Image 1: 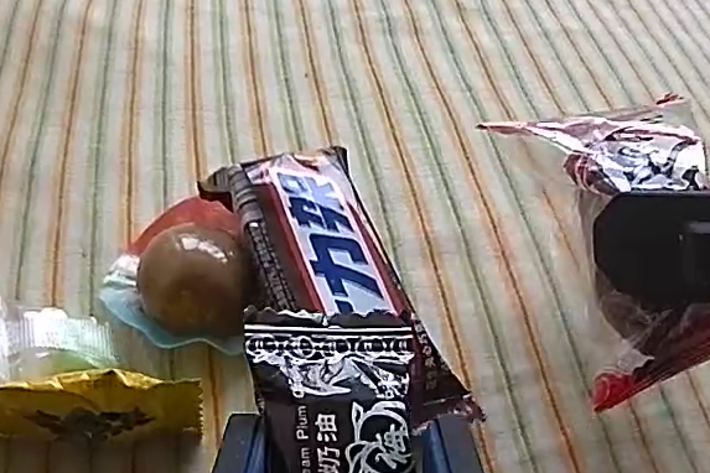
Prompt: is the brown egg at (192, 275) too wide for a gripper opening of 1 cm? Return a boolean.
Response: true

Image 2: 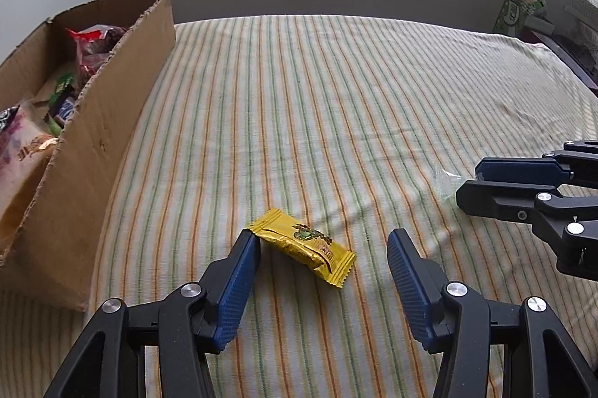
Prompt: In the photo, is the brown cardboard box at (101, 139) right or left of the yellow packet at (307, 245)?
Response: left

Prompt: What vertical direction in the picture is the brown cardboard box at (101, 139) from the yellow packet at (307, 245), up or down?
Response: up

